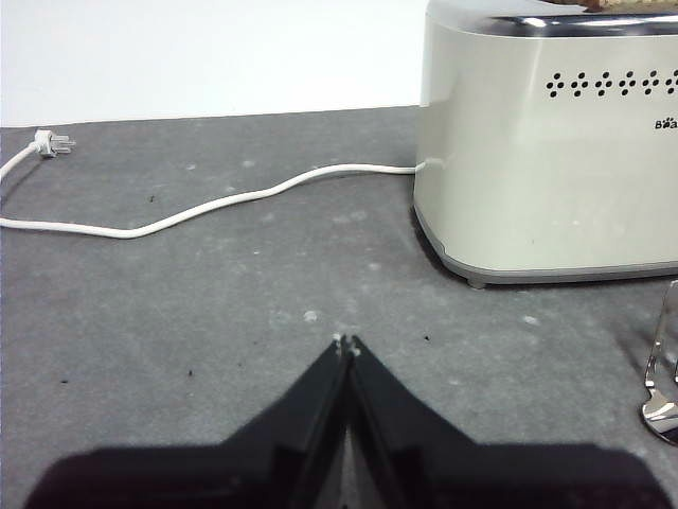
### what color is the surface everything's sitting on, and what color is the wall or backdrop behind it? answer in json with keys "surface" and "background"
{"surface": "dark grey", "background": "white"}

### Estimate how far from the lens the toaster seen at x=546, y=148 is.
Depth: 281 mm.

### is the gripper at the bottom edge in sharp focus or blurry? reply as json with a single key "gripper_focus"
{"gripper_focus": "blurry"}

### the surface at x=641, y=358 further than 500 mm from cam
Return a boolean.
false

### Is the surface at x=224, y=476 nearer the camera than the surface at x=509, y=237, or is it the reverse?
It looks like the surface at x=224, y=476 is nearer.

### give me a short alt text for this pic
cream toaster with its white cord unplugged

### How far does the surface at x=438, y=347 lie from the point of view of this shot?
Somewhere near 301 mm.

